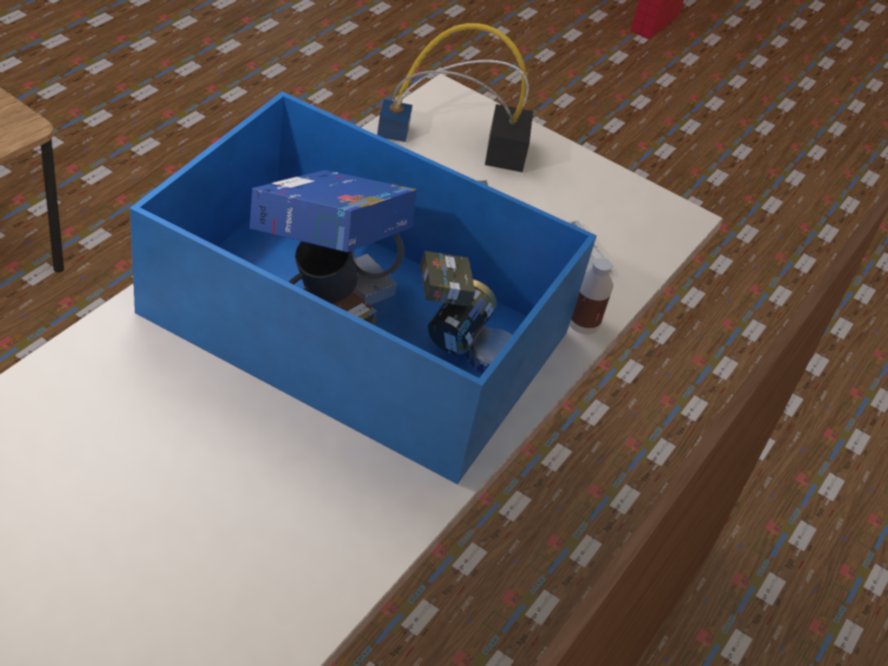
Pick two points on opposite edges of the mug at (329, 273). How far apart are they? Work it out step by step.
True span ≈ 10.1 cm
Endpoints: (297, 266), (356, 280)
Apparent span = sqrt((356 - 297)^2 + (280 - 266)^2) = 61 px
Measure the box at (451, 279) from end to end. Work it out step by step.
True span ≈ 8.2 cm
Endpoints: (421, 275), (473, 282)
Apparent span = sqrt((473 - 421)^2 + (282 - 275)^2) = 52 px
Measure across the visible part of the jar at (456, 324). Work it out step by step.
True span ≈ 12.5 cm
Endpoints: (439, 348), (485, 285)
Apparent span = sqrt((485 - 439)^2 + (348 - 285)^2) = 78 px
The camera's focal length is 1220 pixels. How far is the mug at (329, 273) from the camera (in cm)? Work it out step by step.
Distance = focal length * true span / apparent span = 1220 * 10.1 / 61 = 202.0 cm
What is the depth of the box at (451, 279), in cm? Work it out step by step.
Distance = focal length * true span / apparent span = 1220 * 8.2 / 52 = 192.4 cm
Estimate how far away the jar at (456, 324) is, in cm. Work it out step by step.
Distance = focal length * true span / apparent span = 1220 * 12.5 / 78 = 195.5 cm
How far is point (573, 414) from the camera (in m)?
3.155
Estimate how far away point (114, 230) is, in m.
3.391
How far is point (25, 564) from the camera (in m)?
1.617
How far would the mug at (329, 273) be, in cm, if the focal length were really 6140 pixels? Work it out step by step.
Distance = focal length * true span / apparent span = 6140 * 10.1 / 61 = 1016.6 cm
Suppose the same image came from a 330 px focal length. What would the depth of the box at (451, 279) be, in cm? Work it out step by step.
Distance = focal length * true span / apparent span = 330 * 8.2 / 52 = 52.0 cm
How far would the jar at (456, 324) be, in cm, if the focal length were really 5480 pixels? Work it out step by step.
Distance = focal length * true span / apparent span = 5480 * 12.5 / 78 = 878.2 cm
